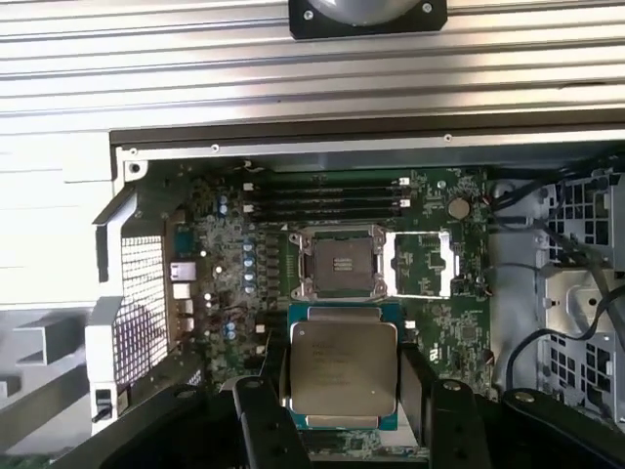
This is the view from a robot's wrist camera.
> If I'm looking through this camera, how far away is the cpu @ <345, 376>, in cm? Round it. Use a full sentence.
Relative to the camera, the cpu @ <345, 376> sits at a depth of 16 centimetres.
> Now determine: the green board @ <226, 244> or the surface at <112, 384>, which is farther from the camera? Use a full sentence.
Between the green board @ <226, 244> and the surface at <112, 384>, the more distant from the lens is the green board @ <226, 244>.
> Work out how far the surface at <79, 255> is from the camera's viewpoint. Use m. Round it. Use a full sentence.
The camera sees the surface at <79, 255> at a depth of 0.41 metres.
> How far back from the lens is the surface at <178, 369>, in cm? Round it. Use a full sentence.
The estimated depth of the surface at <178, 369> from the camera is 34 centimetres.
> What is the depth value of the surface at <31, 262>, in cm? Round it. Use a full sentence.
Measured from the camera, the surface at <31, 262> is 41 centimetres away.
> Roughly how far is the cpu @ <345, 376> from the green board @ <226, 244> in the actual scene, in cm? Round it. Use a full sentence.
The cpu @ <345, 376> and the green board @ <226, 244> sit about 25 centimetres from each other.
